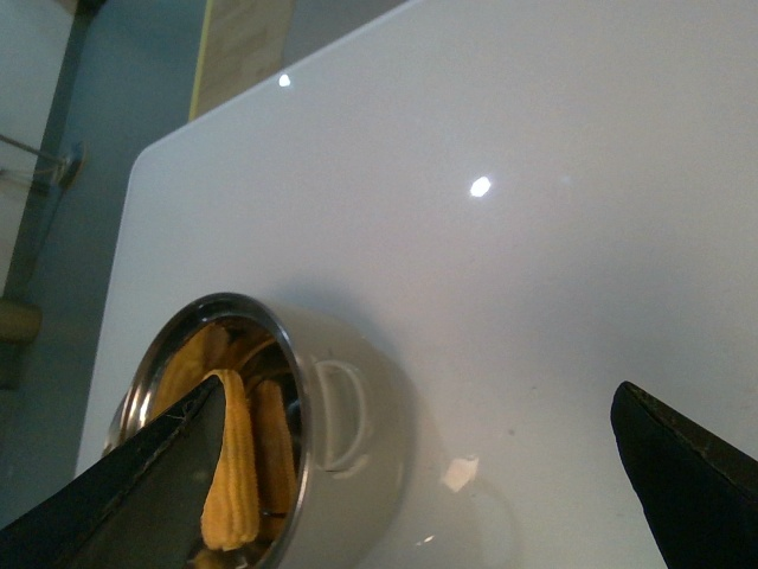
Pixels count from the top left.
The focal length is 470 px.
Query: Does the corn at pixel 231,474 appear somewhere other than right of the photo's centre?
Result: yes
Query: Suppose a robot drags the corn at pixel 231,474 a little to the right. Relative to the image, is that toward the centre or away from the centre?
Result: toward the centre
